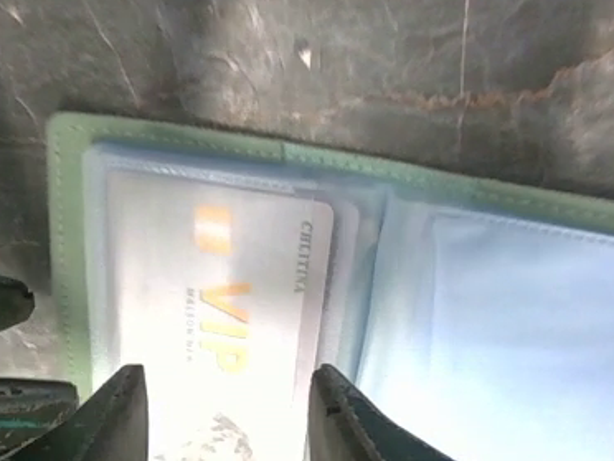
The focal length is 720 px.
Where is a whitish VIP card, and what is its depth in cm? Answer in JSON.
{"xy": [217, 247], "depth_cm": 16.7}
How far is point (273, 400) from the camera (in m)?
0.183
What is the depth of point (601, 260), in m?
0.141
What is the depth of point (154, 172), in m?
0.163
